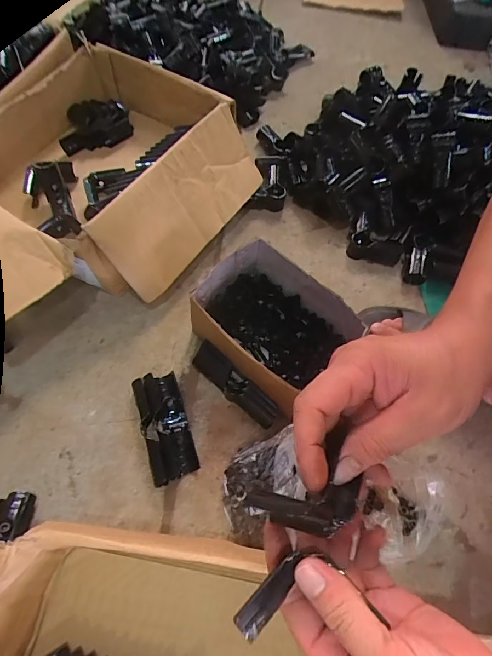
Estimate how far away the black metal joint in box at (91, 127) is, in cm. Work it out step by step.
Edges: (63, 136), (131, 136)
True span ≈ 12.6 cm
Span in pixels = 131 − 63 = 68 px
Focal length ≈ 390 px
Depth = focal length × true span / span in pixels = 390 × 12.6 / 68 = 72.3 cm
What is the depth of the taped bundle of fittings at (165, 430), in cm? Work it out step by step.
Edges: (150, 373), (176, 480)
True span ≈ 13.7 cm
Span in pixels = √((176 − 150)² + (480 − 373)²) = 110 px
Depth = focal length × true span / span in pixels = 390 × 13.7 / 110 = 48.6 cm
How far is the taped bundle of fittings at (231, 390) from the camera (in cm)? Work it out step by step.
Edges: (197, 350), (274, 423)
True span ≈ 14.0 cm
Span in pixels = √((274 − 197)² + (423 − 350)²) = 106 px
Depth = focal length × true span / span in pixels = 390 × 14.0 / 106 = 51.5 cm
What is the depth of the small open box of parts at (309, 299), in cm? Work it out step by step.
Edges: (190, 294), (298, 390)
True span ≈ 19.2 cm
Span in pixels = √((298 − 190)² + (390 − 294)²) = 144 px
Depth = focal length × true span / span in pixels = 390 × 19.2 / 144 = 52.0 cm
